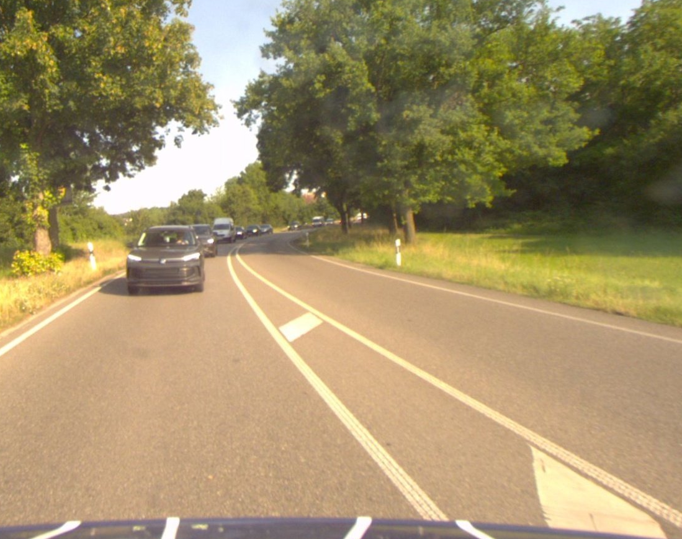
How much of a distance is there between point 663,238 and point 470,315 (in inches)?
1158

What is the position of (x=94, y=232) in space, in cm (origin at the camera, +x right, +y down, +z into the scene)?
(-2170, -310, 4554)

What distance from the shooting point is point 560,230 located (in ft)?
158

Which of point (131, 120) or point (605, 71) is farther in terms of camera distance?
point (605, 71)

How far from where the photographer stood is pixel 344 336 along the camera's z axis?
8.69m

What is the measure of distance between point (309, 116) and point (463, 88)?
7023 millimetres

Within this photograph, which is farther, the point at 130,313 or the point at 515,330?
the point at 130,313

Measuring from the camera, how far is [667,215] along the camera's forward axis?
42.0 m

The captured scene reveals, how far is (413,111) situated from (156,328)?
817 inches

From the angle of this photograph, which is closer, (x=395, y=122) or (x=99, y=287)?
(x=99, y=287)

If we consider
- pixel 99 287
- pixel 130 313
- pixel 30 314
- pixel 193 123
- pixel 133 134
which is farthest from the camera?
pixel 133 134

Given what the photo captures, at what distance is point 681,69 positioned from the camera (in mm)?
58852

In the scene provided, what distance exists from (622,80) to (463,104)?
958 inches

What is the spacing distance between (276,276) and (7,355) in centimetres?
1160

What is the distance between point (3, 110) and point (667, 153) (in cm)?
3959

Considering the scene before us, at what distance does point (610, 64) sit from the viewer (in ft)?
168

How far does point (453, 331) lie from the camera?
9380mm

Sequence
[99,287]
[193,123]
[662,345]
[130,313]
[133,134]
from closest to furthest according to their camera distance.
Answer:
[662,345]
[130,313]
[99,287]
[193,123]
[133,134]

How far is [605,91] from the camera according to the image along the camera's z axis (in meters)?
53.8

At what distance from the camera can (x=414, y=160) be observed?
2697 cm

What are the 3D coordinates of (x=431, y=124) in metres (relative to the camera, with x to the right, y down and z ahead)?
(3.30, -6.17, 25.85)

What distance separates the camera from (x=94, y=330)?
8.71 m

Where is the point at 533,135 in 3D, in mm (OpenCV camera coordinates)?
(8319, -6426, 30381)
